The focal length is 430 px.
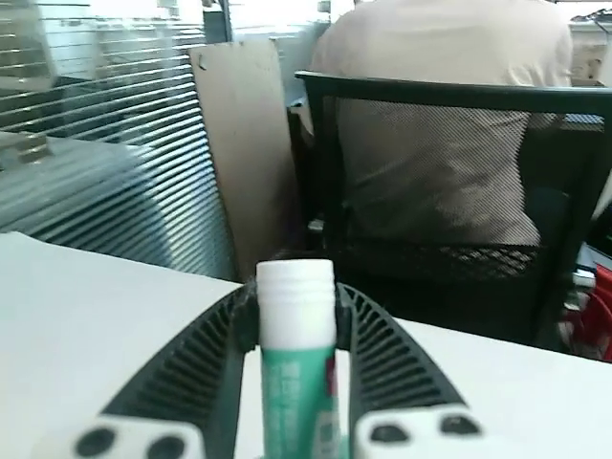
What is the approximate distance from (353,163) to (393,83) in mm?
165

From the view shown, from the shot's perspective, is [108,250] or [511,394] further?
[108,250]

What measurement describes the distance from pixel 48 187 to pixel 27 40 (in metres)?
0.252

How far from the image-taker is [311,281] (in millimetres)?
129

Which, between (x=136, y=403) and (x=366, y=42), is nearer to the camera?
(x=136, y=403)

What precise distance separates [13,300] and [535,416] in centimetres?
54.9

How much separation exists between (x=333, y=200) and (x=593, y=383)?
0.484 m

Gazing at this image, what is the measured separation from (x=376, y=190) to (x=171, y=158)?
55.4 cm

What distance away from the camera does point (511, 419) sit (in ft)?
1.203

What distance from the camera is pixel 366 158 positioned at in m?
0.728

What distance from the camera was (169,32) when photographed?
100.1 centimetres

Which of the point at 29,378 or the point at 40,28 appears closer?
the point at 29,378

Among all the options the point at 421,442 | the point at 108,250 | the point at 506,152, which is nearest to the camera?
the point at 421,442

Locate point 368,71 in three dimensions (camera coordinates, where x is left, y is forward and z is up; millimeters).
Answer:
(-84, 696, 256)

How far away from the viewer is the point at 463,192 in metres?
0.691

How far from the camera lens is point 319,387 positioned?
126 millimetres

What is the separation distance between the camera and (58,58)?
784 mm

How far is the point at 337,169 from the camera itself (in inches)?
29.63

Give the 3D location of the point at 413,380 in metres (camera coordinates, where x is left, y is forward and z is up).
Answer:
(-0.021, 0.093, -0.032)

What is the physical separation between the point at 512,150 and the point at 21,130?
2.644 ft

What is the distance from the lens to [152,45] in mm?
962

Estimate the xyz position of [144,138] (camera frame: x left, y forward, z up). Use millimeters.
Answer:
(385, 973, 206)

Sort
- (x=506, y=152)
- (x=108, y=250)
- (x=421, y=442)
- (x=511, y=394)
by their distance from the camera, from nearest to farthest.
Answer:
1. (x=421, y=442)
2. (x=511, y=394)
3. (x=506, y=152)
4. (x=108, y=250)
